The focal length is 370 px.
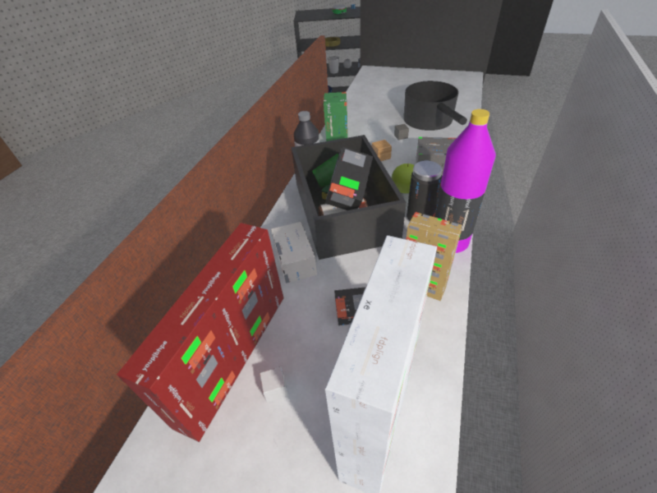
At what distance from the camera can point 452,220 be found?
78.3cm

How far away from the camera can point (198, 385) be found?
1.817 ft

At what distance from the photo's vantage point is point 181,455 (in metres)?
0.584

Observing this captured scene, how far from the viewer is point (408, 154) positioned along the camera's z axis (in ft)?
3.736

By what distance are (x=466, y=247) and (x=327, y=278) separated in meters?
0.325

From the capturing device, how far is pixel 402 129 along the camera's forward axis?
1180 millimetres

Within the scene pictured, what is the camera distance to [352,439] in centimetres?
39.0

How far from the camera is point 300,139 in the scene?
3.280 ft

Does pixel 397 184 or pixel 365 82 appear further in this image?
pixel 365 82

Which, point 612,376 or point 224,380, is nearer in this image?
point 224,380

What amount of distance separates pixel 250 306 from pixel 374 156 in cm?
49.5

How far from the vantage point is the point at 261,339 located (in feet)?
2.361

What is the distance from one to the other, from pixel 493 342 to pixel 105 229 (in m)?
2.235

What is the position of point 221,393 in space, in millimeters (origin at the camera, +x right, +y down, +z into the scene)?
(-179, 244, 625)

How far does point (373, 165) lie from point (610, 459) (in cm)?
81.5

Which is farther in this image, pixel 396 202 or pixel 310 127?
pixel 310 127

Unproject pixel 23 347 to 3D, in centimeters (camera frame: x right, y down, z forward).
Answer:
(-49.6, 16.4, 61.0)

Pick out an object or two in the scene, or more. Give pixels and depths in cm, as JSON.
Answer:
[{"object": "bottle", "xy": [466, 177], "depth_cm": 70.2}, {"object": "box", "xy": [378, 363], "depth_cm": 33.6}, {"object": "cube", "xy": [401, 131], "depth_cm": 118.2}, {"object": "jar", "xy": [424, 189], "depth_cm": 83.4}]
